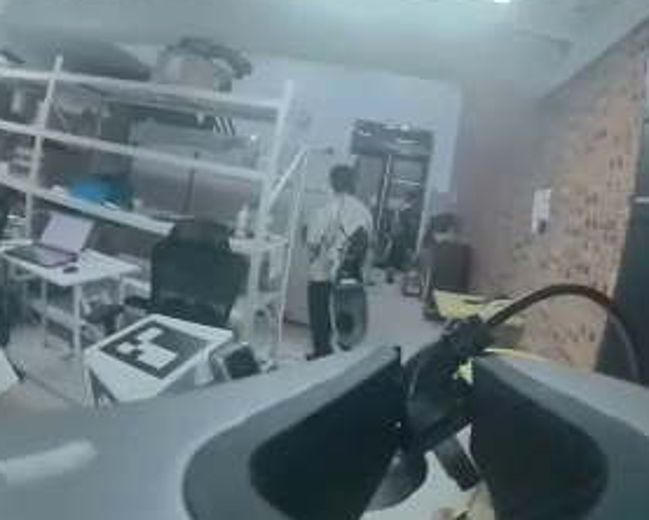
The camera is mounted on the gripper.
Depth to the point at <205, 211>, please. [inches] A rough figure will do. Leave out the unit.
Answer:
152
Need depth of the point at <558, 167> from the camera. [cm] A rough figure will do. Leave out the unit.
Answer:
180
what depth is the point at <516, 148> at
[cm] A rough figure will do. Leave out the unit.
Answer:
260
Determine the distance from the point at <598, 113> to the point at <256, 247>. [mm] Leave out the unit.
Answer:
1975
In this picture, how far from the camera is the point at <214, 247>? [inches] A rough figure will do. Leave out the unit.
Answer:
76
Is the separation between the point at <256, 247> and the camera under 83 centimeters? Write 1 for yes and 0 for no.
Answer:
0
